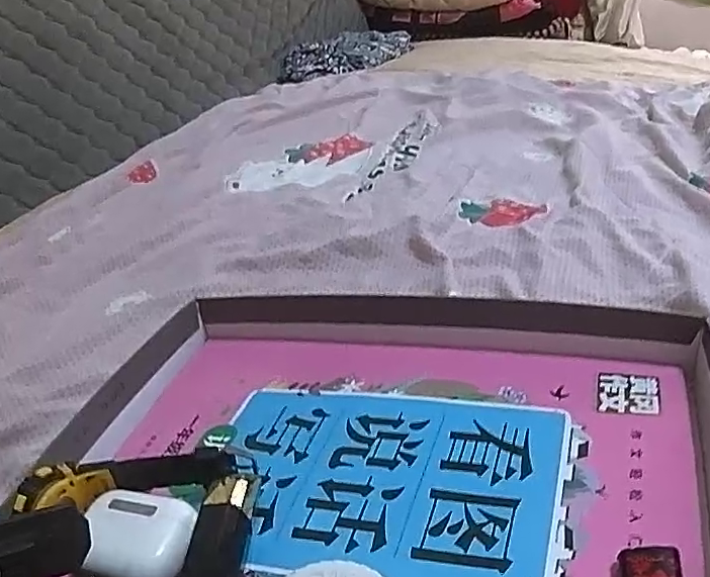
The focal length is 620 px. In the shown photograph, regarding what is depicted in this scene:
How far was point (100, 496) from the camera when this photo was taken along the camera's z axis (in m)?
0.249

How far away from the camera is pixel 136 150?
1003 millimetres

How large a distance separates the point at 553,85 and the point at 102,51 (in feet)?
2.364

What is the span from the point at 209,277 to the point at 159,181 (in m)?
0.298

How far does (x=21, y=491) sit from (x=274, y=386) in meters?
0.150

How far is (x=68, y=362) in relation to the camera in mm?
401

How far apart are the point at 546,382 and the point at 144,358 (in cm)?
22.3

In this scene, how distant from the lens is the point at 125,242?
22.64 inches

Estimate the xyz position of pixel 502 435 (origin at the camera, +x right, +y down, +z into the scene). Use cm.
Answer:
(6.6, 6.5, 26.8)

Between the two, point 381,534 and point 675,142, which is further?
point 675,142

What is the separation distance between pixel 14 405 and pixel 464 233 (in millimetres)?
346

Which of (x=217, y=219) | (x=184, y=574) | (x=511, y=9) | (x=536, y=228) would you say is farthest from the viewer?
(x=511, y=9)

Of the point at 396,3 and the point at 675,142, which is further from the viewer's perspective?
the point at 396,3

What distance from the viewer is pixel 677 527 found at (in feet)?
0.658

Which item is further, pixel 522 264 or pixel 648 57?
pixel 648 57

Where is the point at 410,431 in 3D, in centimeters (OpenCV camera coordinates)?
(2.5, 6.6, 28.0)

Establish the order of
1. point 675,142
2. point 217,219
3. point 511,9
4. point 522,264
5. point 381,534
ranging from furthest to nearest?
point 511,9, point 675,142, point 217,219, point 522,264, point 381,534

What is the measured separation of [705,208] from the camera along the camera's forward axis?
0.490 meters

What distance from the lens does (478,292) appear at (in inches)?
15.85

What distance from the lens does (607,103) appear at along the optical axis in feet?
2.525

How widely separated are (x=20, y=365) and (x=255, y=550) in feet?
0.915

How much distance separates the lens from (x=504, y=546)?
21.2cm

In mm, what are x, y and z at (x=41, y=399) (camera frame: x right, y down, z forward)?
(-204, 57, 362)
